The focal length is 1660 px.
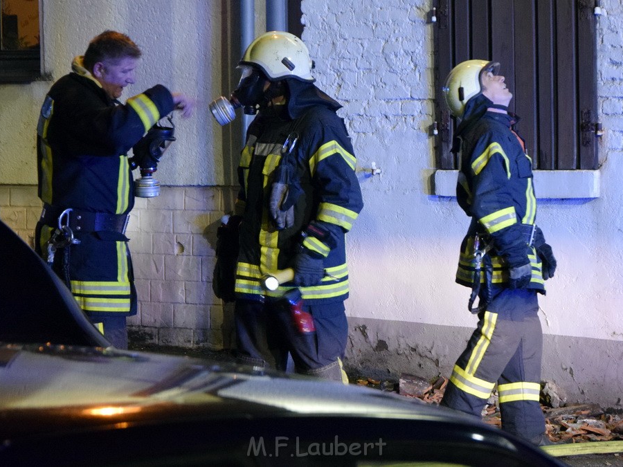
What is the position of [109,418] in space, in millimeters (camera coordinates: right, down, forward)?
(-327, 299, 2683)

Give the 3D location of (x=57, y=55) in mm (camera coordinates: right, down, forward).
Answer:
(-2021, -1413, 13209)

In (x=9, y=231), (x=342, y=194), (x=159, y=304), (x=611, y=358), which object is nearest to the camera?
(x=9, y=231)

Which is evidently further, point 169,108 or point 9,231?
point 169,108

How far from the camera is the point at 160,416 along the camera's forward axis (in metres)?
2.75

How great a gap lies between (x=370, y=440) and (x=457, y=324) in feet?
27.7

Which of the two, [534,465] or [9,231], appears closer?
[534,465]

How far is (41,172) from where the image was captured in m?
8.97

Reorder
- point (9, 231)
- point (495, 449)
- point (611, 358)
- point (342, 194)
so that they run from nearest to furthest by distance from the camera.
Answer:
point (495, 449) → point (9, 231) → point (342, 194) → point (611, 358)

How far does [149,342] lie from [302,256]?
5.45m

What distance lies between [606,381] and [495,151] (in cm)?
267

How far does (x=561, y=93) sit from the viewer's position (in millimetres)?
10628

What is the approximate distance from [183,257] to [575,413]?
3708 millimetres

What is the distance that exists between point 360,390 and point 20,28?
442 inches

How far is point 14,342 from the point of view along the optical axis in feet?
17.0

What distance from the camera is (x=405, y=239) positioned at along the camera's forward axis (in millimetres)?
11600

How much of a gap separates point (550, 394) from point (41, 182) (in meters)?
3.69

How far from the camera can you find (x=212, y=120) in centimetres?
1266

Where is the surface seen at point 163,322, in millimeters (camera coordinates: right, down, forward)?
(-1168, 700, 13136)

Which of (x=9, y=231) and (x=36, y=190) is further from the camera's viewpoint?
(x=36, y=190)

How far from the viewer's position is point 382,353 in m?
11.8

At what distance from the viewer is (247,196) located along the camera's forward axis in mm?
8673

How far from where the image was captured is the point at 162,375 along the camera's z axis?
10.9ft
